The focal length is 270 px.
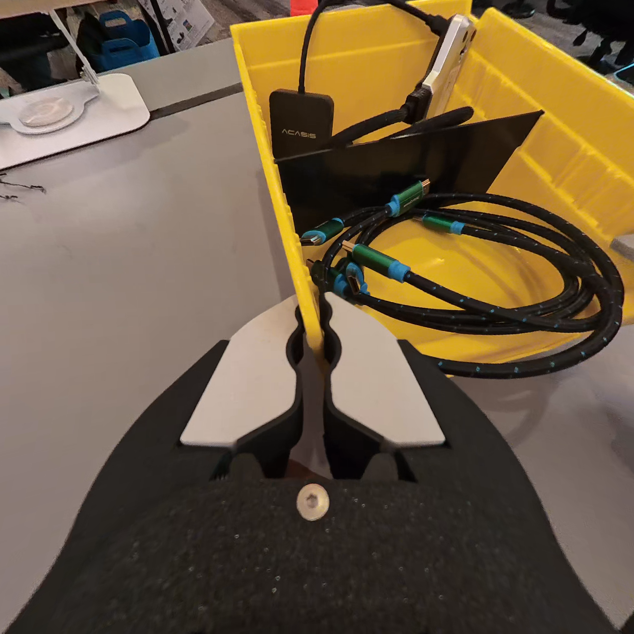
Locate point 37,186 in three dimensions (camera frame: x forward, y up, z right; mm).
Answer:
(286, 140, -301)

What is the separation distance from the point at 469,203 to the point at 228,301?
0.779 ft

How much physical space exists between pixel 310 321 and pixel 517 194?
8.95 inches

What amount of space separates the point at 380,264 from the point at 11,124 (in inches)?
19.52

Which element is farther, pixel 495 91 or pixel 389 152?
pixel 495 91

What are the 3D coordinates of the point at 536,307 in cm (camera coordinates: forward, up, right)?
(14.7, 0.5, 12.2)

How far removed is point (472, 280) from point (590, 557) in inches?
6.82

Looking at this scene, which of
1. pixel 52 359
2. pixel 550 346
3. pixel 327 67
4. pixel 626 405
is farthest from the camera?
pixel 327 67

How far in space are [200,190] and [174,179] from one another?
0.04m

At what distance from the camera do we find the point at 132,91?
0.37 meters

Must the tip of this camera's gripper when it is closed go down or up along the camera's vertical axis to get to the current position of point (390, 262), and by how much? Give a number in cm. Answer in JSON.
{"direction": "up", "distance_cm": 2.1}

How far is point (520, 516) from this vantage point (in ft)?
0.17

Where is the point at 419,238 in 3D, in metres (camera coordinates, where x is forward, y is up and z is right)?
(0.235, 0.069, 0.091)

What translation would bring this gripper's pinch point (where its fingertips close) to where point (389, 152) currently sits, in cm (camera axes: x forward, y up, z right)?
(4.4, 10.6, 5.2)

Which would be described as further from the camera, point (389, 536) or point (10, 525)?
point (10, 525)

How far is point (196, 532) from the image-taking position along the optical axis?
4.5cm

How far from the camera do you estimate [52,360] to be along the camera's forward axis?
197mm

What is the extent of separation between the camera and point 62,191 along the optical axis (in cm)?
28.3

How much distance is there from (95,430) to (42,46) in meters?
1.81

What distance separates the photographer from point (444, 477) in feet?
0.18

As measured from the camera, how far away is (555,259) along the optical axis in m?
0.16

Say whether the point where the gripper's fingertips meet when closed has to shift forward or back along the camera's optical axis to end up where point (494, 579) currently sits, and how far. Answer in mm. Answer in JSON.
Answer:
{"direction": "back", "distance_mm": 103}

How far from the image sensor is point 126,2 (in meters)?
2.52

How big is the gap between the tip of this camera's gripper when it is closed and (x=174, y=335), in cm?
12.6

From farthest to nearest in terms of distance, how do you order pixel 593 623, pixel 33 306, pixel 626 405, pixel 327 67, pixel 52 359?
pixel 327 67 → pixel 33 306 → pixel 52 359 → pixel 626 405 → pixel 593 623

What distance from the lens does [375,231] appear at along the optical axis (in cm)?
22.5

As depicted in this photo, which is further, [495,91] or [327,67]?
[327,67]
